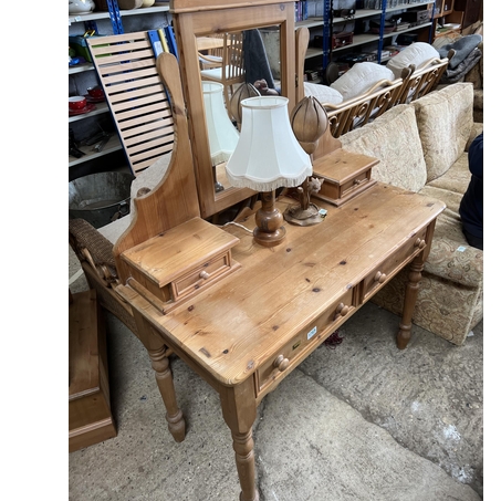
Question: How long is the small wooden drawer box at (180, 262), as best you can tell? Reply in plain English.
Answer: The estimated length of the small wooden drawer box at (180, 262) is 1.0 ft.

Question: Does a 1 ft opening suffice to grasp the small wooden drawer box at (180, 262) across its width?
Answer: Yes

Question: teleop here, will the table lamp at (268, 162) fit between the pads at 1 ft open?
Answer: Yes

